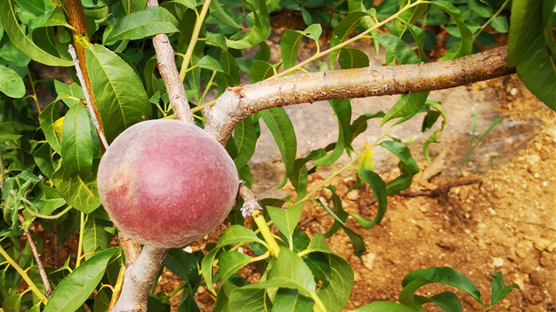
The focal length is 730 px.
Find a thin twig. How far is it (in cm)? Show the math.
Location: (88, 98)
Edge pixels: (69, 45), (106, 149)
Apparent size = √((106 − 69)² + (149 − 45)²) = 110 px
Physical size ≈ 6.5 cm
Depth = focal length × physical size ÷ apparent size = 730 × 6.5 ÷ 110 = 43.1 cm
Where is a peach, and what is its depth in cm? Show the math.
Location: (166, 182)
Edge pixels: (99, 175), (236, 191)
Apparent size = √((236 − 99)² + (191 − 175)²) = 138 px
Physical size ≈ 6.7 cm
Depth = focal length × physical size ÷ apparent size = 730 × 6.7 ÷ 138 = 35.4 cm
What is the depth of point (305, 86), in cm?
36.7
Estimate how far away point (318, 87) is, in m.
0.37
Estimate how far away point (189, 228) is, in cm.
35.3
